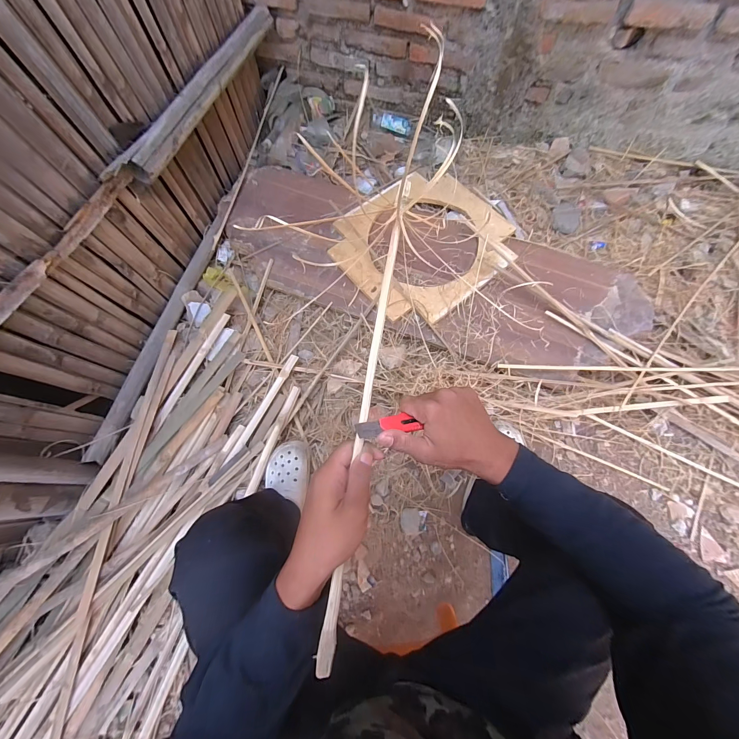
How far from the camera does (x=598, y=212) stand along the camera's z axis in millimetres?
1008

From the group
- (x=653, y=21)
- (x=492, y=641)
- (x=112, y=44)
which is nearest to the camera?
(x=492, y=641)

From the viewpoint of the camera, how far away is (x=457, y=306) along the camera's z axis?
0.848m

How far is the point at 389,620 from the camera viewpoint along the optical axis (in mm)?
698

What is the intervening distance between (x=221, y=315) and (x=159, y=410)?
28.9cm

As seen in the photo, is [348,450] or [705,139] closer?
[348,450]

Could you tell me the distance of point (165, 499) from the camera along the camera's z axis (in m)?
0.721

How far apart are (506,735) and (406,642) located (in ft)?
1.244

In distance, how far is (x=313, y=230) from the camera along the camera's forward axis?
0.946 meters

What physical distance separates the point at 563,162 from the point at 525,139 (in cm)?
16.1

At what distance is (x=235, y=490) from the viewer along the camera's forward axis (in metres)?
0.734

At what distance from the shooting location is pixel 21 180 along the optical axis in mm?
549

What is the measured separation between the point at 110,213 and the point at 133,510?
0.666 metres

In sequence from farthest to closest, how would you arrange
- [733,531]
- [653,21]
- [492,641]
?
[653,21], [733,531], [492,641]

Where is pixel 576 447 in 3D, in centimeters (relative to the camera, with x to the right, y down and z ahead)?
(52.6, 20.0, 79.7)

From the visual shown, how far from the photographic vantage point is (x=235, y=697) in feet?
0.871

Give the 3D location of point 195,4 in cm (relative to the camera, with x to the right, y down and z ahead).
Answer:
(-42.8, -90.1, 77.3)

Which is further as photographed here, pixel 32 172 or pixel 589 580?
pixel 32 172

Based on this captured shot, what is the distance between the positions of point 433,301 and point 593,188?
72.2 centimetres

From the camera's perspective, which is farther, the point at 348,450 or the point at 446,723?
the point at 446,723

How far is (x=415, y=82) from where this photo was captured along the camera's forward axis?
3.393ft

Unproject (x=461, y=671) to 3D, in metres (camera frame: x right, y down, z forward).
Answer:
(0.121, 0.400, 0.415)

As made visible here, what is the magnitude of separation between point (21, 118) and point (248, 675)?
87.8 cm
